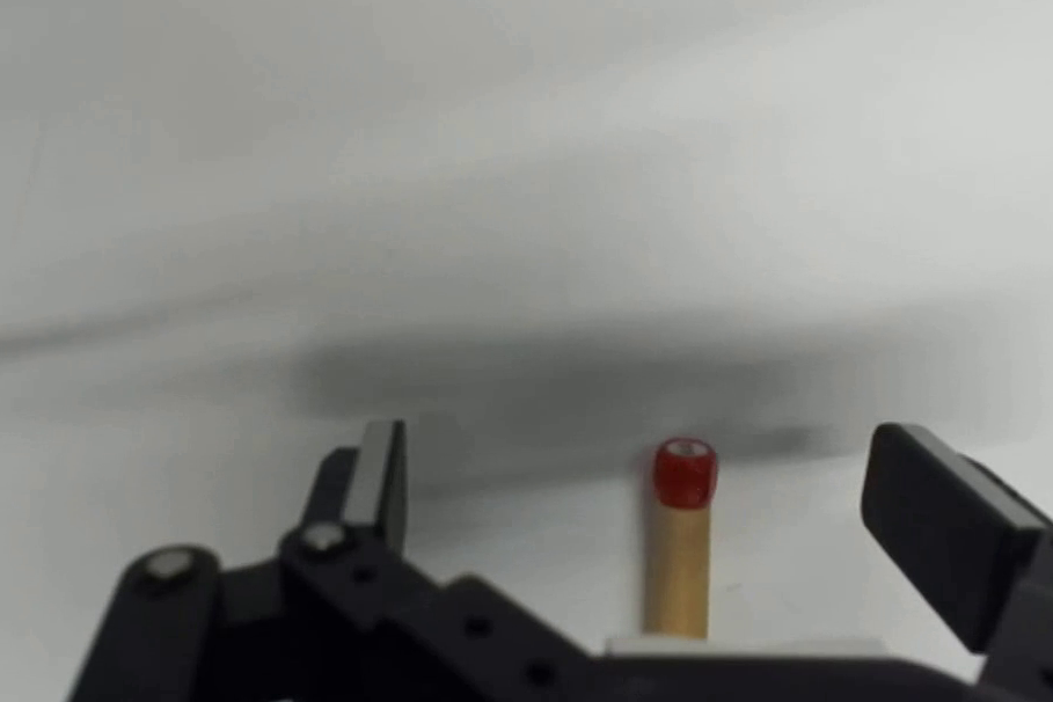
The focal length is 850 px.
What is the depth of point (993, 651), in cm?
8.9
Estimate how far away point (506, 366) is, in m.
0.182
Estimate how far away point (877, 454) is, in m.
0.158
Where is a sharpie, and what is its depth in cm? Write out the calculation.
Pixel: (680, 558)
Edges: (648, 535), (709, 539)
Size in pixels = √((709 - 648)² + (539 - 535)²) = 61 px
Physical size ≈ 1.3 cm
Depth = focal length × physical size / size in pixels = 850 × 1.3 / 61 = 18.1 cm
